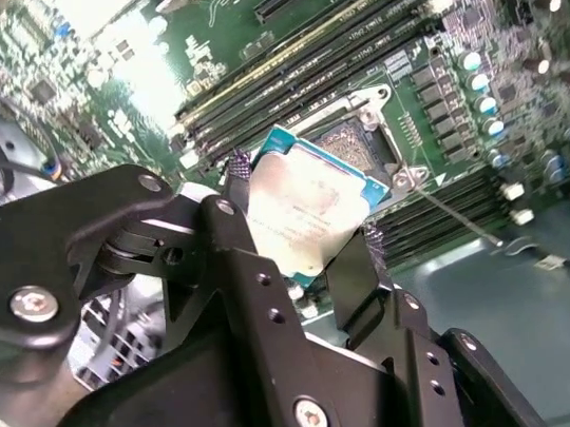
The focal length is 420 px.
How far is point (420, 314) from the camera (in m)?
0.12
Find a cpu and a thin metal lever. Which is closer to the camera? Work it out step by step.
Cpu: at (309, 206), depth ≈ 14.4 cm
Thin metal lever: at (470, 224), depth ≈ 26.4 cm
Comparison: 14.4 < 26.4
Answer: cpu
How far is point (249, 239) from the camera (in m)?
0.10
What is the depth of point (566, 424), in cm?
16.9
